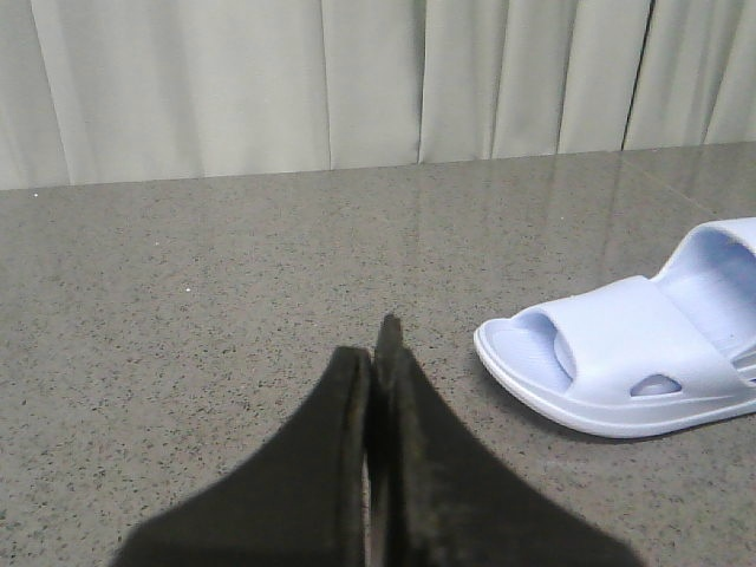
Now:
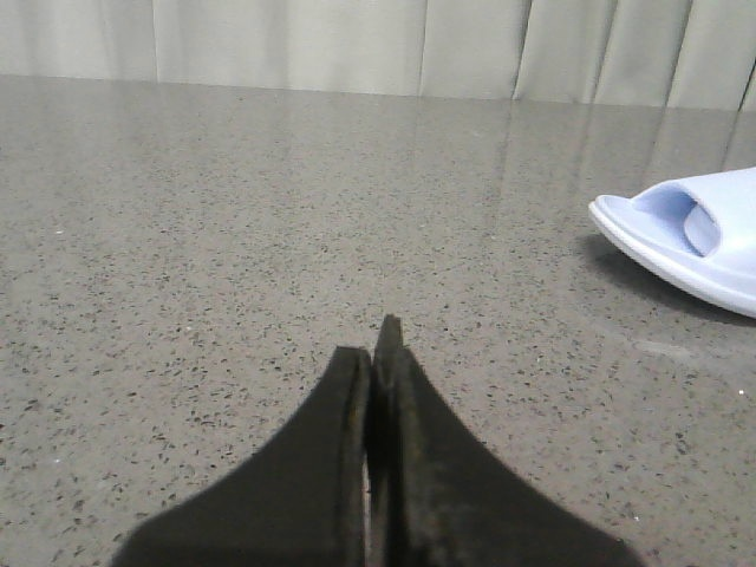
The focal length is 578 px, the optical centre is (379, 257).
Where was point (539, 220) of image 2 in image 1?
[437, 334]
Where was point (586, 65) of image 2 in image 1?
[481, 124]
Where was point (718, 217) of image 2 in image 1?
[573, 349]
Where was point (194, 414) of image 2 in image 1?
out of view
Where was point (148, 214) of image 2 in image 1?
[75, 387]
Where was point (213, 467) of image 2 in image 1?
out of view
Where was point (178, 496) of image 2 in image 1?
out of view
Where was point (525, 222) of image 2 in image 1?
[425, 339]
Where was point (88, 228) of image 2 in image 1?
[19, 416]
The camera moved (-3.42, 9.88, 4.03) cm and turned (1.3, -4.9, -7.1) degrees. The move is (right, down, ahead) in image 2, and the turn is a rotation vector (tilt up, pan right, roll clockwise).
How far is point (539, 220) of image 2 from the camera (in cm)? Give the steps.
In image 1: (437, 334)
Lens distortion: small
Without the rotation = (437, 334) rotated by (-1.3, 4.9, 7.1) degrees = (477, 358)
Shift in y = 358 - 220 = 138 px
Pixels from centre = 358 - 257 = 101 px
Depth = (focal length * move down - pixels from centre * move ahead) / shift = (578 * 9.88 - 101 * 4.03) / 138 = (5710.64 - 407.03) / 138 = 5303.61 / 138 = 38.4 cm
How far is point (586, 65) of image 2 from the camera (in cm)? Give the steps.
In image 1: (481, 124)
Lens distortion: small
Without the rotation = (481, 124) rotated by (-1.3, 4.9, 7.1) degrees = (547, 152)
Shift in y = 152 - 65 = 87 px
Pixels from centre = 152 - 257 = -105 px
Depth = (focal length * move down - pixels from centre * move ahead) / shift = (578 * 9.88 - (-105) * 4.03) / 87 = (5710.64 - (-423.15)) / 87 = 6133.79 / 87 = 70.5 cm
